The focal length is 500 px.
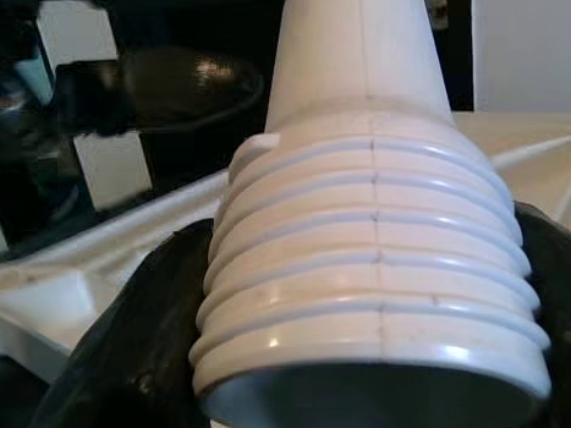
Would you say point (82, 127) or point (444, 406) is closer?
point (444, 406)

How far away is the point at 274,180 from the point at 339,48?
0.105 feet

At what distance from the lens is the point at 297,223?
5.9cm

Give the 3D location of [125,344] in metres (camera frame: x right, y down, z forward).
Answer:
(-0.020, 0.016, 0.064)

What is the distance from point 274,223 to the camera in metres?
0.061

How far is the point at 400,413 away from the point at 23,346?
0.242 m

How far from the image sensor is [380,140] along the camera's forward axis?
0.063 metres

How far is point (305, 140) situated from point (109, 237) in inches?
10.55

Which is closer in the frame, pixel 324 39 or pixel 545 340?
pixel 545 340

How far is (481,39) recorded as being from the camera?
693 millimetres

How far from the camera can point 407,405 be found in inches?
2.87

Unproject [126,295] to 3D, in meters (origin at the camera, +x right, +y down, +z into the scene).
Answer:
(-0.022, 0.011, 0.070)

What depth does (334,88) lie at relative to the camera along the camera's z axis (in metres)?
0.077

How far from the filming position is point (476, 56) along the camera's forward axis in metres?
0.705

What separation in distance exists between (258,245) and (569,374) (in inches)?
1.63

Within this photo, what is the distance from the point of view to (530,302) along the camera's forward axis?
2.46 inches

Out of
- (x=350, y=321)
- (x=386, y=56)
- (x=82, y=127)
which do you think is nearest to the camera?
(x=350, y=321)

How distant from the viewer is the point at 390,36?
0.279 feet

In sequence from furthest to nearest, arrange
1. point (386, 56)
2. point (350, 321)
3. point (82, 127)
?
1. point (82, 127)
2. point (386, 56)
3. point (350, 321)

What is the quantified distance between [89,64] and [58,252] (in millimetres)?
172

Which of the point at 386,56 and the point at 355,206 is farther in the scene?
the point at 386,56

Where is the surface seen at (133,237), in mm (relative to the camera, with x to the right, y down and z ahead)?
(-94, 14, 313)

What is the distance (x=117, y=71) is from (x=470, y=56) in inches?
26.87
